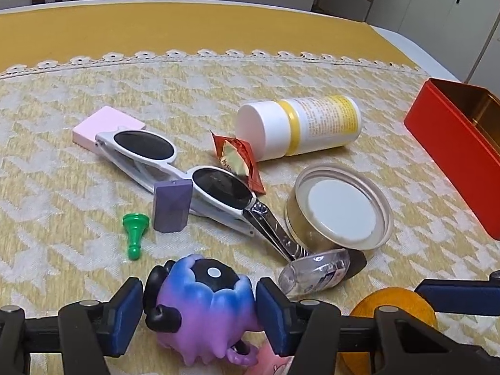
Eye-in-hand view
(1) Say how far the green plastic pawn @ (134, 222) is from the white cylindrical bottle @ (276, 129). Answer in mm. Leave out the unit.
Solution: 119
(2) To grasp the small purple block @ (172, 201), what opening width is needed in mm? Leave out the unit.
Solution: 23
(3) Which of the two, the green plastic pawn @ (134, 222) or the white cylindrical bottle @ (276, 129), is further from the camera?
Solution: white cylindrical bottle
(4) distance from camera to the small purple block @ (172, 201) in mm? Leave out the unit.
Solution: 209
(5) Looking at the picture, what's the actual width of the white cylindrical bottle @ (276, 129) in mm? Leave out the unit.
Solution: 42
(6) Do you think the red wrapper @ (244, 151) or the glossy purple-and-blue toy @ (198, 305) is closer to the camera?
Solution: glossy purple-and-blue toy
